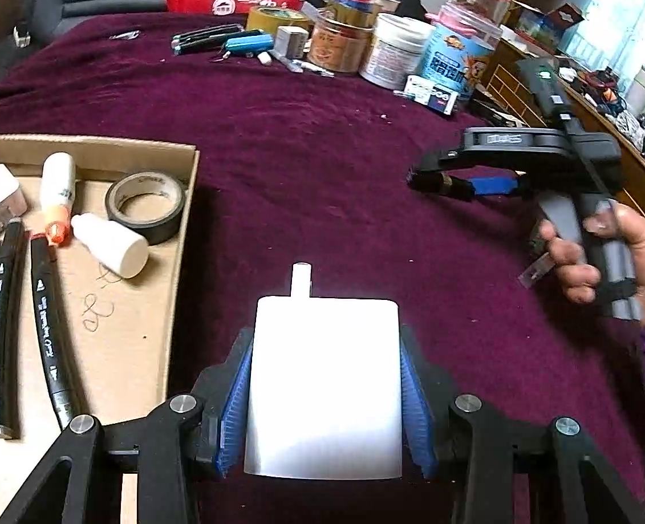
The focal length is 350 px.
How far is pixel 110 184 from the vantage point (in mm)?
228

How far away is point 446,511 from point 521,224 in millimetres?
311

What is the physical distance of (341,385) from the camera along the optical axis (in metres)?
0.089

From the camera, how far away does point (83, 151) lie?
0.676ft

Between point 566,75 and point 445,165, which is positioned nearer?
point 445,165

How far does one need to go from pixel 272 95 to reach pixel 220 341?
30.3 centimetres

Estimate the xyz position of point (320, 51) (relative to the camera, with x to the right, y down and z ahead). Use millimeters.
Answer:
(-2, -300, 436)

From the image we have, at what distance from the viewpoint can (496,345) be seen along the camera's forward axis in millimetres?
238

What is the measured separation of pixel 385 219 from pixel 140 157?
200 mm

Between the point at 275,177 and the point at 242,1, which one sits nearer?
the point at 275,177

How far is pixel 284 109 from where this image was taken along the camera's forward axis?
358 millimetres

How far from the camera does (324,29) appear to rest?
1.355 ft

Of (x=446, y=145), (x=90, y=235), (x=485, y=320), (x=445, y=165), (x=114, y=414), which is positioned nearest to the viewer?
(x=114, y=414)

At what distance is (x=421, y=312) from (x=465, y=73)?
1.307 feet

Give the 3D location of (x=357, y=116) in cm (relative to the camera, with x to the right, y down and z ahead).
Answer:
(4.3, -17.5, 39.4)

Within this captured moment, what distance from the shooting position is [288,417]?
8.5cm

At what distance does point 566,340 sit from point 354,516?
0.805 feet

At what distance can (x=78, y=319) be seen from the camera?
16.3cm

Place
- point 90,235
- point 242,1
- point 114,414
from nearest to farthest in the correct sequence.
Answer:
point 114,414 < point 90,235 < point 242,1

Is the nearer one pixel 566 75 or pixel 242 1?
pixel 242 1

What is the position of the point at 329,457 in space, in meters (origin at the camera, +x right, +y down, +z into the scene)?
(0.002, 0.051, 0.082)

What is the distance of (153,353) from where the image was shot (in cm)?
16.9

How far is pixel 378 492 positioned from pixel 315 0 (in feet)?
4.757
